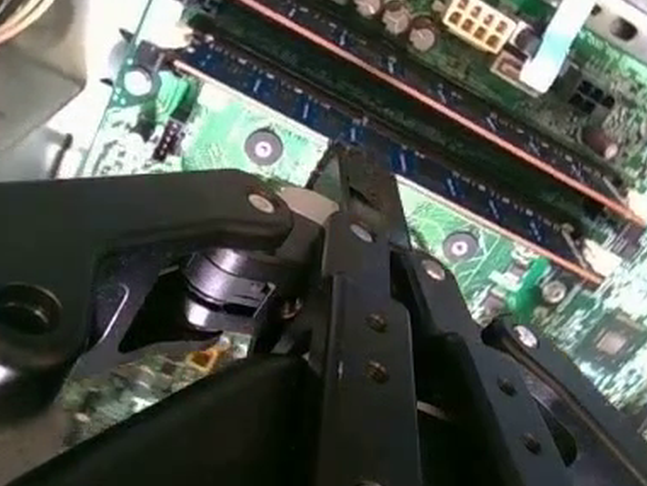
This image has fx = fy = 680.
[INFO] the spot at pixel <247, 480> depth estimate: 6.8 centimetres
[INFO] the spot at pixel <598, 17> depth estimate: 20.2 centimetres
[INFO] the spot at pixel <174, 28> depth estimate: 18.5 centimetres
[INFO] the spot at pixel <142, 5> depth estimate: 20.3 centimetres
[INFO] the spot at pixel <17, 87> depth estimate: 19.4 centimetres
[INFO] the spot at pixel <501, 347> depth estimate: 11.3 centimetres
